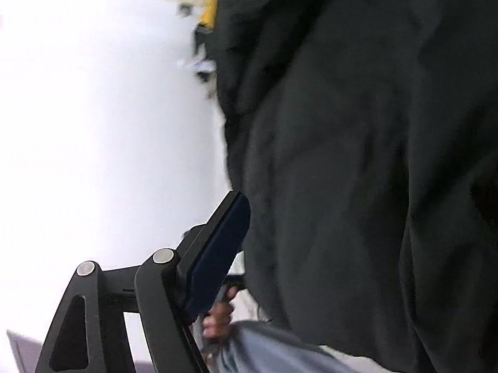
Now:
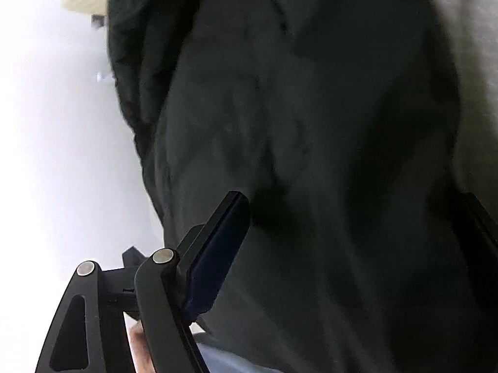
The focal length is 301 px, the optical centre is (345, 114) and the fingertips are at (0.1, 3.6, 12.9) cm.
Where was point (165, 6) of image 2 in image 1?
[289, 5]
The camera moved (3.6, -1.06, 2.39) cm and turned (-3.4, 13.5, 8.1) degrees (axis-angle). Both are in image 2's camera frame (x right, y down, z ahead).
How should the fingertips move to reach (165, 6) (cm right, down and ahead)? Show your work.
Match in image 1: (289, 5)
Lens distortion: too large to triangulate
Estimated depth ~ 24.5 cm
Right of the camera ~ -17.8 cm
Down from the camera ~ -10.7 cm
Offset = (right, down, depth) - fingertips = (-17.8, -10.7, 24.5) - (0.1, 3.6, 12.9) = (-17.9, -14.3, 11.6) cm
Between the fingers? no
